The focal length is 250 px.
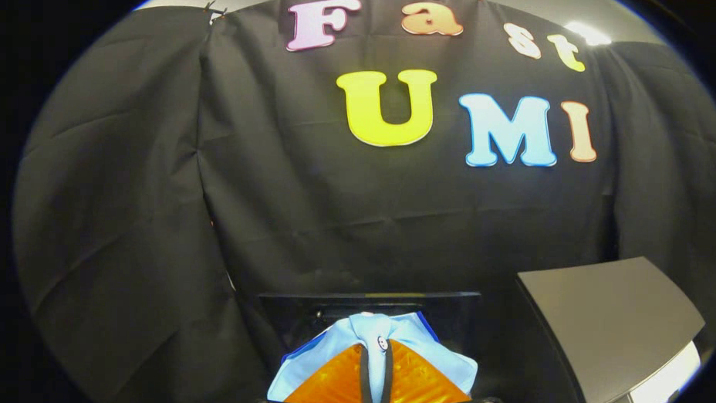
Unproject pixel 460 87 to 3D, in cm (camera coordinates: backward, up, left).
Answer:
(-74.9, 47.2, -33.7)

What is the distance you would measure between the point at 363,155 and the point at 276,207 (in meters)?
0.338

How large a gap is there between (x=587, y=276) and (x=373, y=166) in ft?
2.279

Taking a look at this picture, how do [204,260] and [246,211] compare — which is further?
[246,211]

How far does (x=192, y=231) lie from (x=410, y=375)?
2.476 feet

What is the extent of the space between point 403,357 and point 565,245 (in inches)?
43.76

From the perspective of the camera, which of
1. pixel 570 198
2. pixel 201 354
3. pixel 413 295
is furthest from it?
pixel 570 198

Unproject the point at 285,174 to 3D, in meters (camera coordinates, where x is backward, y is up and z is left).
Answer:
(-0.782, 0.102, 0.232)

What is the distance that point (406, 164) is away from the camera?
822mm

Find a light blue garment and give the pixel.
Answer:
(415, 334)

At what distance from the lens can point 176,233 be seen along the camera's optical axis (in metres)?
0.580

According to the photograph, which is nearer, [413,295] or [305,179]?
[413,295]

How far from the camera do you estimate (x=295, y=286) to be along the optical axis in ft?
2.731

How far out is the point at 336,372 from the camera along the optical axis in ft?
0.280

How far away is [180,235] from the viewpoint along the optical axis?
0.594m

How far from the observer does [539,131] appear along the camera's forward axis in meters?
0.724

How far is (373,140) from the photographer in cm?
81.1

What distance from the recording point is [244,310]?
0.765m
